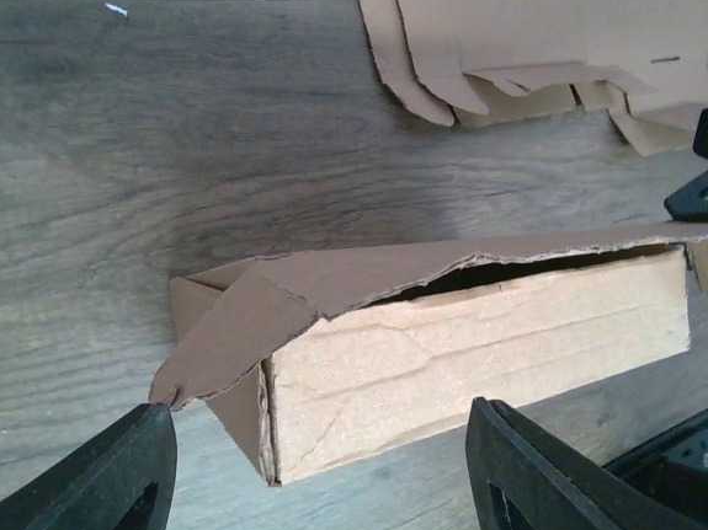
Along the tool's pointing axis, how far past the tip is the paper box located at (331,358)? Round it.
0.07 m
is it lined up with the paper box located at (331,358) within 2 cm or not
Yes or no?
no
